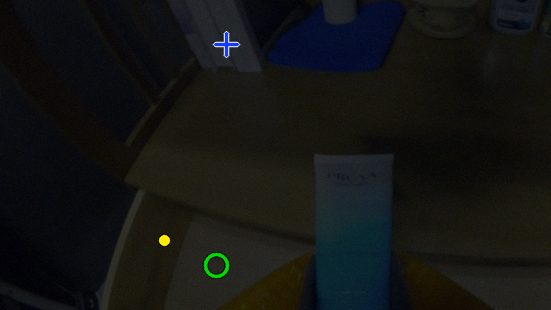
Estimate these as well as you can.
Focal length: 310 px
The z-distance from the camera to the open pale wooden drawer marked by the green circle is 36 centimetres.
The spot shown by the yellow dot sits 35 centimetres from the camera.
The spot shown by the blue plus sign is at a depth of 33 centimetres.
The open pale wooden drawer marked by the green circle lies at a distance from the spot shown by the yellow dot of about 7 centimetres.
